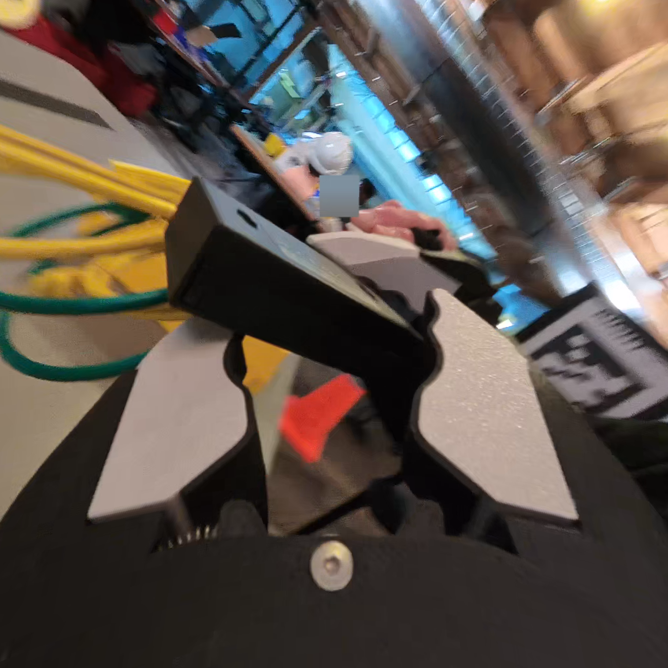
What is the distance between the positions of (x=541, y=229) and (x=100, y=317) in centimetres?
509.9

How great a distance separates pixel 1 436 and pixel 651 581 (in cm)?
32.5

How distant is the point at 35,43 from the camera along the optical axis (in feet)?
6.464

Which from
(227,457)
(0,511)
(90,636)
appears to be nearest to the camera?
(90,636)

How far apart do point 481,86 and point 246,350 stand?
4.174 m

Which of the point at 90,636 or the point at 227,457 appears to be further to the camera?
the point at 227,457

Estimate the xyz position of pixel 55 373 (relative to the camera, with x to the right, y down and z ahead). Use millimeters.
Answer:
(-107, 15, 138)

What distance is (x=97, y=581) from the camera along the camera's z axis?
0.052 meters

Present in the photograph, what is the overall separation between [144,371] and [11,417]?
24.3 centimetres

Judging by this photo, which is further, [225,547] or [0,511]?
[0,511]

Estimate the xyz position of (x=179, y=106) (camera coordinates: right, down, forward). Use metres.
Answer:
(-1.789, -2.649, 3.999)

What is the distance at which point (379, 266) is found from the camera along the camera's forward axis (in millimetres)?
170

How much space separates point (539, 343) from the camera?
0.704 meters

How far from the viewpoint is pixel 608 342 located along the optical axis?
648 millimetres

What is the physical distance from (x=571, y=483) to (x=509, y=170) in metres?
4.957

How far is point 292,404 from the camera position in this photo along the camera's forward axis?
1851 mm

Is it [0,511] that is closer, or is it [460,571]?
[460,571]

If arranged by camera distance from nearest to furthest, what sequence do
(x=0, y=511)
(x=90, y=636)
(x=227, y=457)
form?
1. (x=90, y=636)
2. (x=227, y=457)
3. (x=0, y=511)

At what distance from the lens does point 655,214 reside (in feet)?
11.213

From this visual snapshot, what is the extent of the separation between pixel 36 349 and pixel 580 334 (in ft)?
2.641

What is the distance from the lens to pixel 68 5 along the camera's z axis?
251.8 centimetres

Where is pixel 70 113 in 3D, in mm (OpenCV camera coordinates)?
(-460, -388, 603)

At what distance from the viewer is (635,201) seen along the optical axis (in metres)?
3.522
